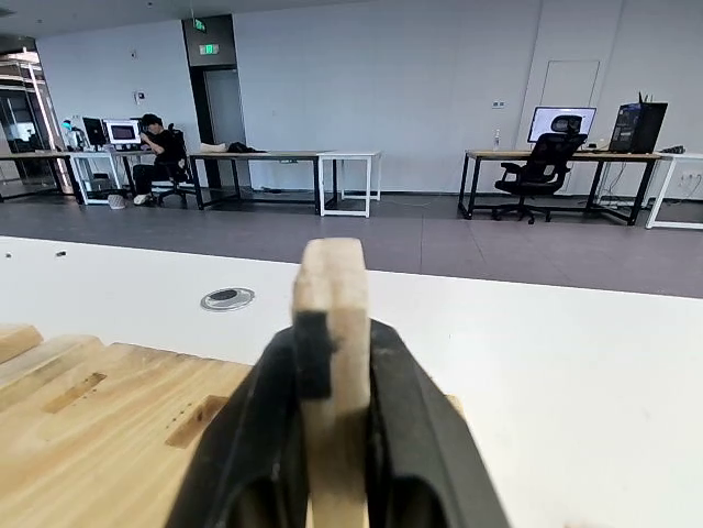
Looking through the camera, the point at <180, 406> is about 7 inches away.
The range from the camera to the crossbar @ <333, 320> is 2 inches.
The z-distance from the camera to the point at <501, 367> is 10 inches.
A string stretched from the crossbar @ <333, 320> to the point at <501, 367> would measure 9 inches.
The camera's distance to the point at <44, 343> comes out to 10 inches.
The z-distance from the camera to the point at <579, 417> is 8 inches.
